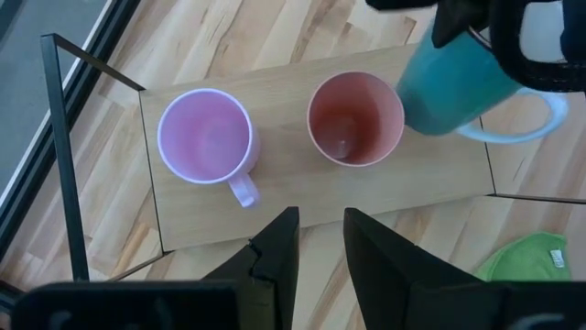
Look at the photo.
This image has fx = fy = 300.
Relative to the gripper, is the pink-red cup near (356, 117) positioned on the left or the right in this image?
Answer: right
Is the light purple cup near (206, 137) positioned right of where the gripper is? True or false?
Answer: false
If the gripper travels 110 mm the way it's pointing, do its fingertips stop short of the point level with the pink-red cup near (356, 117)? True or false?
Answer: true
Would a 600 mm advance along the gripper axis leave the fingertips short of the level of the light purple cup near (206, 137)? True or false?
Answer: false
